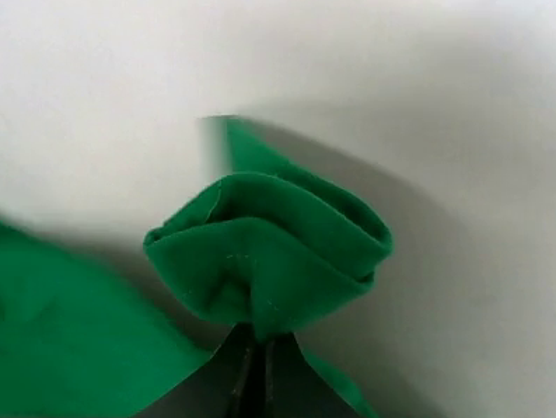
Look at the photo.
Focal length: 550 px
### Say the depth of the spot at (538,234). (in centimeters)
~19.6 cm

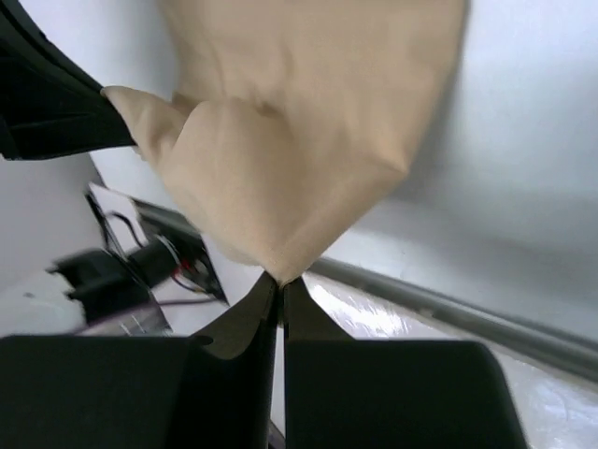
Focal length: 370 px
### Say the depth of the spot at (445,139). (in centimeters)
~18.3 cm

